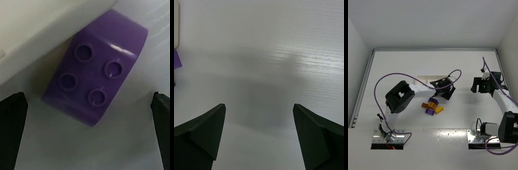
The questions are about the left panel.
Query: Where along the depth axis is the purple brick at pixel <97, 68>, counting from the camera?
[A] 3 cm [B] 6 cm [C] 1 cm [D] 13 cm
Result: D
Query: Compute the real length of the purple brick at pixel <97, 68>.
[A] 6 cm [B] 4 cm
Result: A
Query: To grasp the purple brick at pixel <97, 68>, what opening width is needed?
[A] 2 cm [B] 6 cm [C] 3 cm
Result: C
